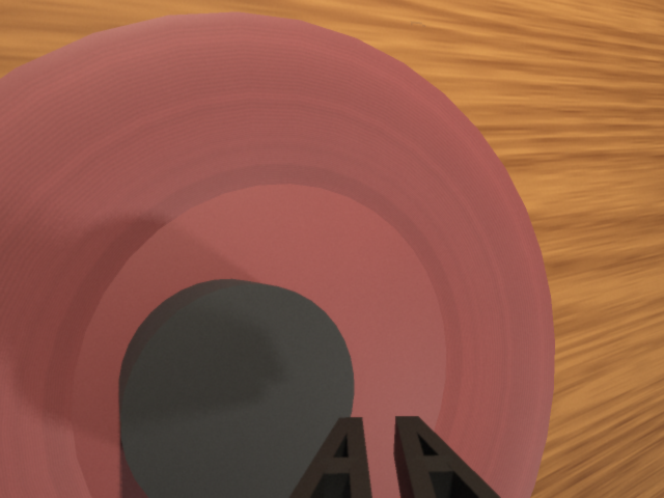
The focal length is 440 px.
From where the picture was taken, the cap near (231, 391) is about 9.6cm away.
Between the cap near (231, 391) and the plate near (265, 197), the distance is 5.6cm.
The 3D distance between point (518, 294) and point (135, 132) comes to 13.6cm.
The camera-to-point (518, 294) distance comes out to 16.1cm.
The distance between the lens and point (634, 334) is 21.5cm.
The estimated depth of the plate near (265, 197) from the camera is 12.7cm.
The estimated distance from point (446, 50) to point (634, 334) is 16.5cm.
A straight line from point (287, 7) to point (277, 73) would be 3.1cm long.
